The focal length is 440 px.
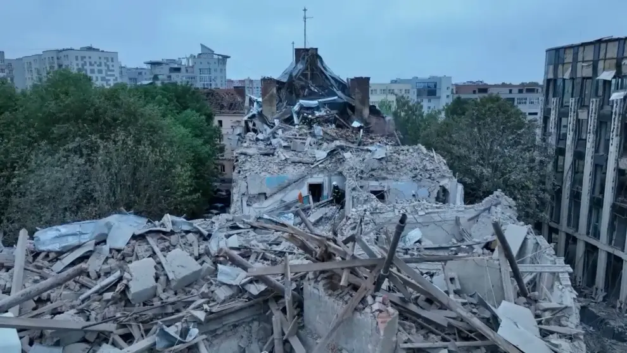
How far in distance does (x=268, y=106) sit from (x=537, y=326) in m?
18.6

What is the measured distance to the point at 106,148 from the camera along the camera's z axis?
548 inches

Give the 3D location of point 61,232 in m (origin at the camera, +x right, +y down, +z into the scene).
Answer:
(-4.40, 0.99, 7.77)

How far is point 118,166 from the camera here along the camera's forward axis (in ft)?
45.4

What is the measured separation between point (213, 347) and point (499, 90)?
52.9 m

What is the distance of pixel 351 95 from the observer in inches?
915

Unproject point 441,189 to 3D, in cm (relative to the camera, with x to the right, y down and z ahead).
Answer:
(368, 36, 1277)

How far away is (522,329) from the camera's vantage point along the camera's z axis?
5109 mm

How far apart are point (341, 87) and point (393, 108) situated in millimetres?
20271

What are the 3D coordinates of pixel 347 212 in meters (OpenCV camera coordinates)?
(0.85, 0.90, 11.09)

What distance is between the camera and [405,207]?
9.67m

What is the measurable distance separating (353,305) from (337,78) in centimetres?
2122

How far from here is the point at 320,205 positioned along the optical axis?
1264cm

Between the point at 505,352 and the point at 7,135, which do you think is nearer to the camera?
the point at 505,352

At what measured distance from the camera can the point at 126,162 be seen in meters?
14.4

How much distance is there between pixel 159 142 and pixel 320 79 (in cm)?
1135

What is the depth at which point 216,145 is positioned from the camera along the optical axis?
26125mm

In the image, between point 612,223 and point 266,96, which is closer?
point 612,223

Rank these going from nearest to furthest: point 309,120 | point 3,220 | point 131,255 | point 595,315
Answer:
point 131,255, point 3,220, point 595,315, point 309,120

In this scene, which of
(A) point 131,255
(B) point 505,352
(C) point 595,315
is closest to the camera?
(B) point 505,352

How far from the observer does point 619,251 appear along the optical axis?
16.2 m

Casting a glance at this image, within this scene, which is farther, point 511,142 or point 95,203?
point 511,142

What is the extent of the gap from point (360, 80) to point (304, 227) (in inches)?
581
